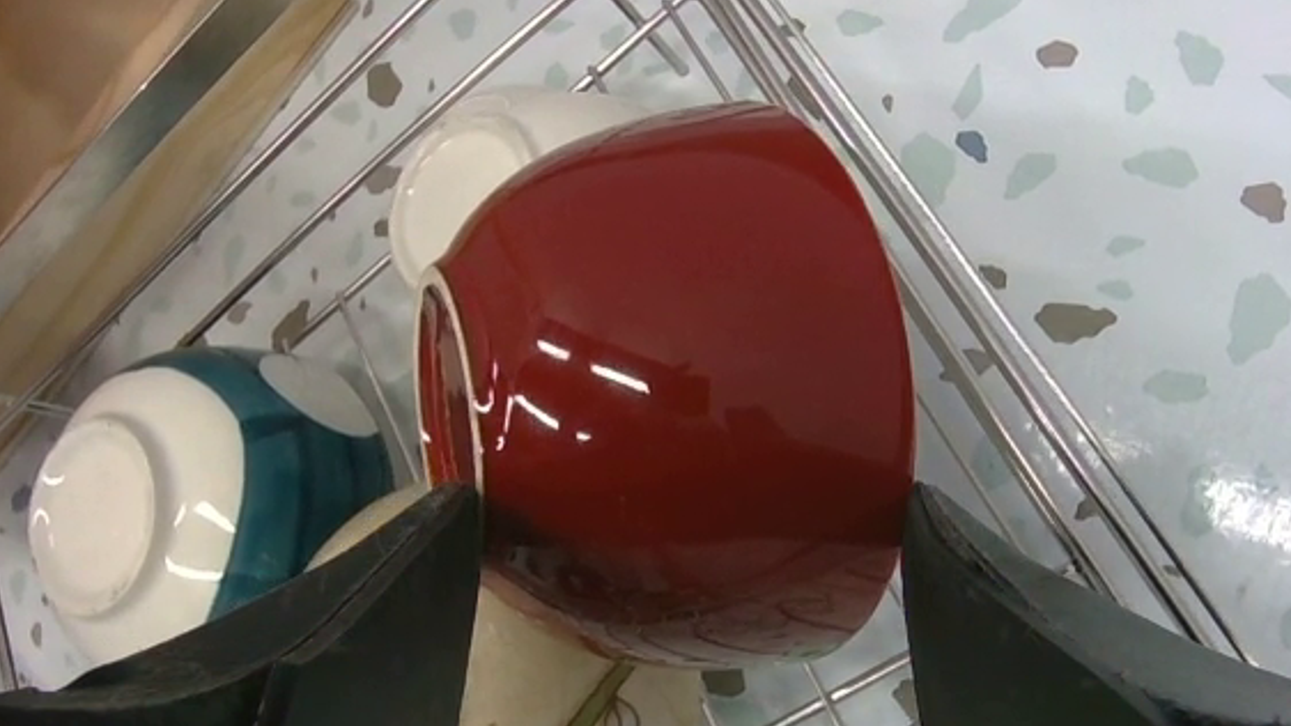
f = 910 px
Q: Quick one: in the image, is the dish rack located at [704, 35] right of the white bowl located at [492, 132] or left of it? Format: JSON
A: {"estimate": "right"}
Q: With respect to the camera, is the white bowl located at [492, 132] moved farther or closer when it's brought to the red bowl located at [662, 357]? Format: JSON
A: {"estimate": "closer"}
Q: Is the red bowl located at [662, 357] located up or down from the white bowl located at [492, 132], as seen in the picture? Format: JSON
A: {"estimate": "down"}
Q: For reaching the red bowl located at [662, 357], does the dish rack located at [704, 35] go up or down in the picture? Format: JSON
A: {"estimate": "down"}
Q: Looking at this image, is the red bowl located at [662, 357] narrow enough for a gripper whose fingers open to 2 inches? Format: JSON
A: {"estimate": false}
